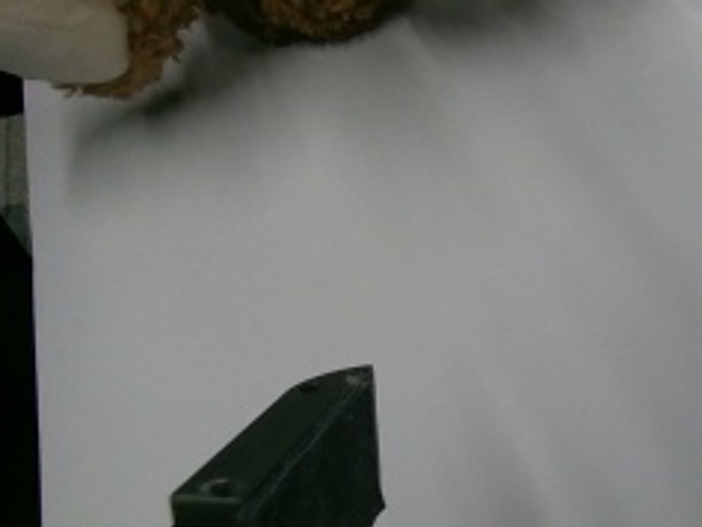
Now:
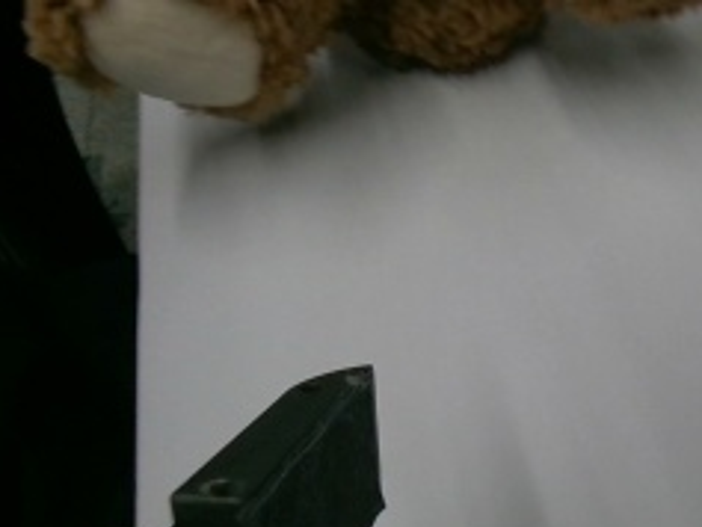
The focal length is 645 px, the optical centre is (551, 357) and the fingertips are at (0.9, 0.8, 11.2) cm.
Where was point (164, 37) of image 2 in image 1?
[23, 9]
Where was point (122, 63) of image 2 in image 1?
out of view
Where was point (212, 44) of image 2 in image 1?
[73, 14]
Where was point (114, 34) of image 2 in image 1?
out of view
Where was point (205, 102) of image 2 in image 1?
[78, 78]
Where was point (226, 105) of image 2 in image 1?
[101, 81]
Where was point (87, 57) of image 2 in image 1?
out of view
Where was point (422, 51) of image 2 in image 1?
[293, 21]
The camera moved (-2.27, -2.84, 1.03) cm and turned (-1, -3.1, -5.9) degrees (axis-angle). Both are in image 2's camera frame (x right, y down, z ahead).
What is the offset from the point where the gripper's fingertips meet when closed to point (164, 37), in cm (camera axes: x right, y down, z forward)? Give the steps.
In image 1: (23, 9)
Lens distortion: small
Corrected for the turn = (23, 9) rotated by (1, 3.1, 5.9) degrees = (111, -41)
Parallax in y = -41 - 37 = -78 px
Pixels from centre = -41 - 357 = -398 px
Depth = (focal length * move down - pixels from centre * move ahead) / parallax = (645 * (-2.84) - (-398) * 1.03) / (-78) = (-1831.8 - (-409.94)) / (-78) = -1421.86 / (-78) = 18.2 cm
Right of the camera ~ -11.0 cm
Down from the camera ~ -9.2 cm
From the fingertips = (right, down, depth) - fingertips = (-11.0, -9.2, 18.2) - (0.9, 0.8, 11.2) = (-11.9, -10.0, 7.0) cm
Is that point where the fingertips would close? no
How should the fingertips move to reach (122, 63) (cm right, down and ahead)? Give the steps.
In image 1: out of view, so can't triangulate
Depth ~ 19.3 cm
Right of the camera ~ -13.0 cm
Down from the camera ~ -8.9 cm
From the fingertips = (right, down, depth) - fingertips = (-13.0, -8.9, 19.3) - (0.9, 0.8, 11.2) = (-13.9, -9.7, 8.1) cm
Is that point where the fingertips would close? no
